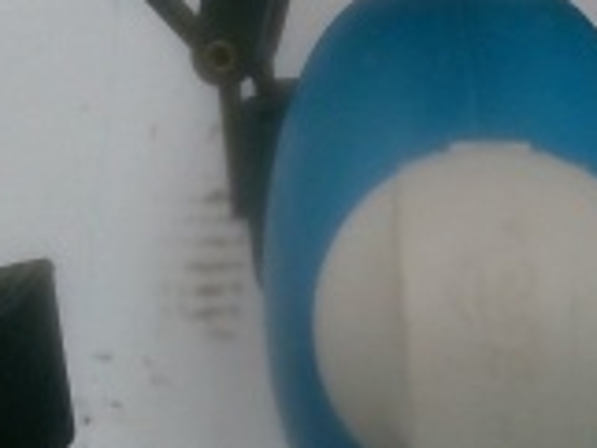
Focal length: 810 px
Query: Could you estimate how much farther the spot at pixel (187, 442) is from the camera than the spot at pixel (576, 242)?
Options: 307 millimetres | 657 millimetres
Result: 307 millimetres
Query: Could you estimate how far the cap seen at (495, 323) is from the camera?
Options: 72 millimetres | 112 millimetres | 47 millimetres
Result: 72 millimetres
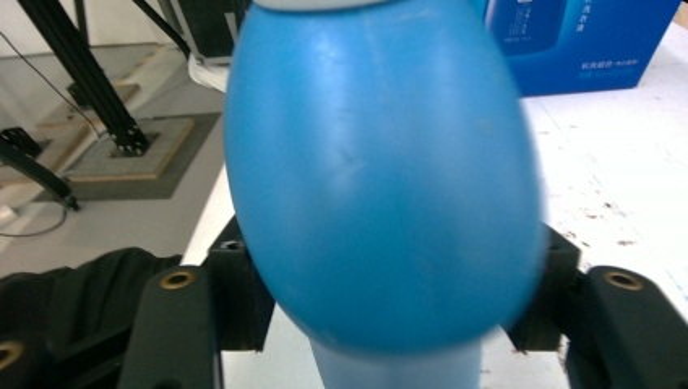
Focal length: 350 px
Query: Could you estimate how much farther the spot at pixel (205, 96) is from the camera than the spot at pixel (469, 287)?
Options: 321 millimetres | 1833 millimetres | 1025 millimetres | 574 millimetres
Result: 1833 millimetres
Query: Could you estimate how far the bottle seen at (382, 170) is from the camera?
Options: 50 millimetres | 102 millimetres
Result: 50 millimetres
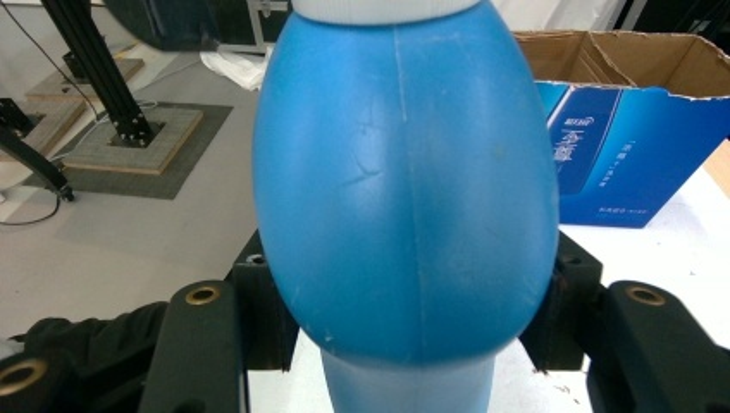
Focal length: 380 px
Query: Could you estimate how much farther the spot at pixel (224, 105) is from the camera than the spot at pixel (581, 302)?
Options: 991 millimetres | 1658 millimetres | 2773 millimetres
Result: 1658 millimetres
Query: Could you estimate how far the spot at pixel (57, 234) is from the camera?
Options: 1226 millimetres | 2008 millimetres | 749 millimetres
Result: 1226 millimetres
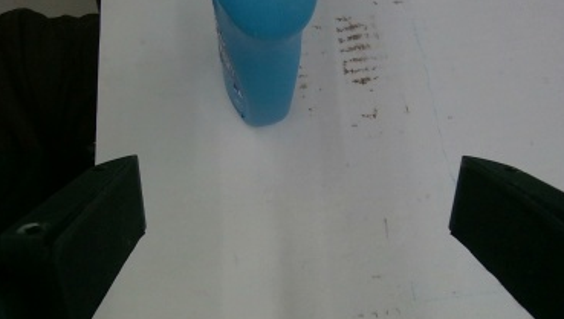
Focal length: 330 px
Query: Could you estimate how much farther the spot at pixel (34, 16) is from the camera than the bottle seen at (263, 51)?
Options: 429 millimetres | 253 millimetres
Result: 253 millimetres
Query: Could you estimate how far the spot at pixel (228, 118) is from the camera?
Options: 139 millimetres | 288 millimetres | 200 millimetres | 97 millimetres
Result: 288 millimetres
